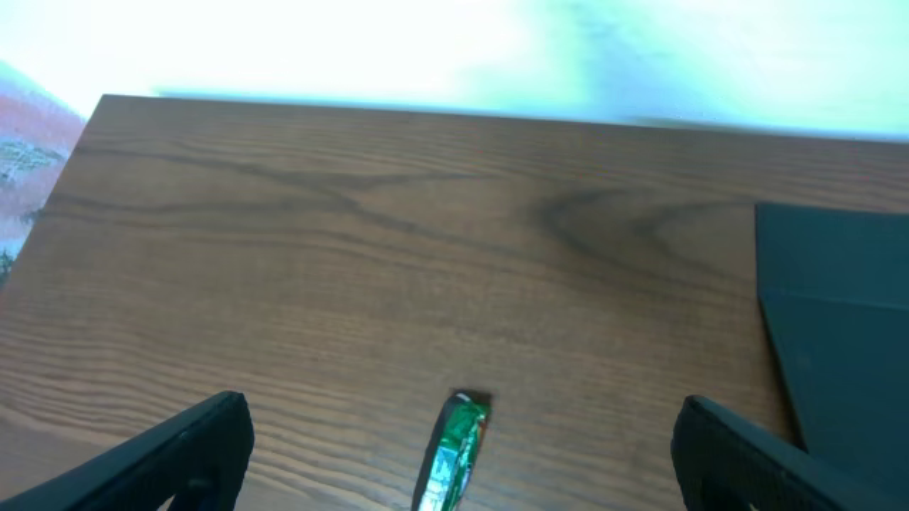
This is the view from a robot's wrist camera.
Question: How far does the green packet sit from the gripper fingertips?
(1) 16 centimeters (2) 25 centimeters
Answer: 2

